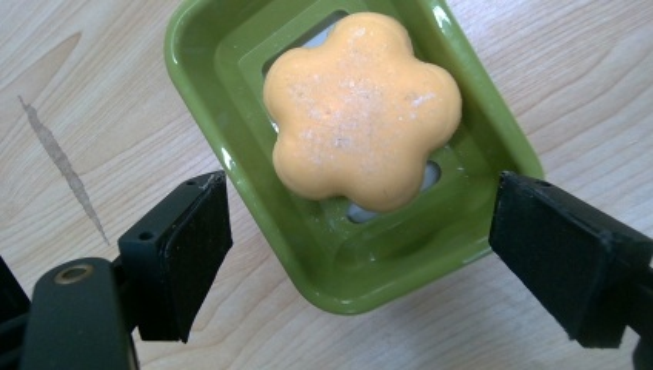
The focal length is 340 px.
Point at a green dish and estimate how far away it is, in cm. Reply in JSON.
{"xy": [354, 264], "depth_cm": 14.1}
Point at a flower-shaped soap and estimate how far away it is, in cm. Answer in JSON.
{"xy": [364, 104], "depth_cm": 10.4}
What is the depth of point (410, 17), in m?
0.12
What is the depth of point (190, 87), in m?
0.12
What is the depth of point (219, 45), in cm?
13.4
